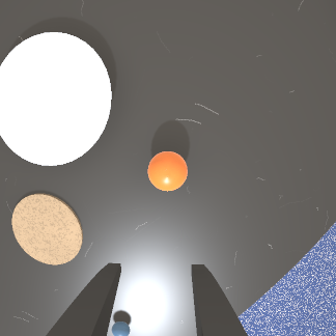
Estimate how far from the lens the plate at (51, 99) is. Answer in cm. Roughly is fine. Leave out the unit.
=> 28
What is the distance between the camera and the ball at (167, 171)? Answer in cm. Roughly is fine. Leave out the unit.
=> 26
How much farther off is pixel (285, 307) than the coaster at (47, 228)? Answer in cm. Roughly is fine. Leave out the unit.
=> 82
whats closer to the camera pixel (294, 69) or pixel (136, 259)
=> pixel (294, 69)
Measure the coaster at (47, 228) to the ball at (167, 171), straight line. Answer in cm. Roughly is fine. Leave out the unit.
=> 17
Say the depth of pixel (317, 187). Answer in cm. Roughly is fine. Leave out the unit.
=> 31
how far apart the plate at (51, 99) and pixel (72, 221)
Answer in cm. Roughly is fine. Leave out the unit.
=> 14
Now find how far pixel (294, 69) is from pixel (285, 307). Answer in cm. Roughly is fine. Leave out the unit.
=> 122
